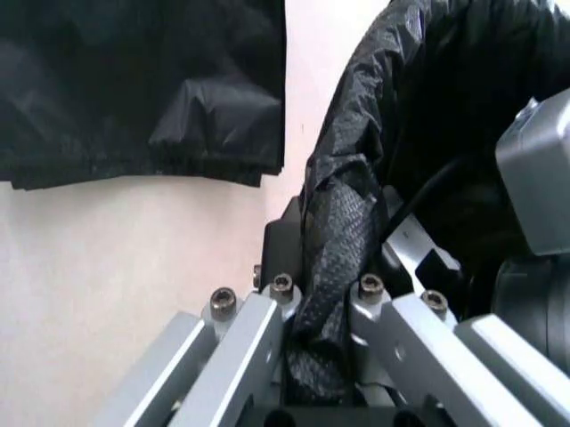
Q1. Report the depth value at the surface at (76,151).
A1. 29.1 cm.

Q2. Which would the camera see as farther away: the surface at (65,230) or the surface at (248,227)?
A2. The surface at (248,227).

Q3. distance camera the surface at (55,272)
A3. 31.8 cm.

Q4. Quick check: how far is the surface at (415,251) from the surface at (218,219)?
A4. 29.4 cm.

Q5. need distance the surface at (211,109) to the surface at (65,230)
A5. 19.3 cm.

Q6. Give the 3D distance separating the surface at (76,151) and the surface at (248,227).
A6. 22.9 cm.

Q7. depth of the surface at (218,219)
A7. 41.6 cm.

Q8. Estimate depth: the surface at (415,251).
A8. 18.0 cm.

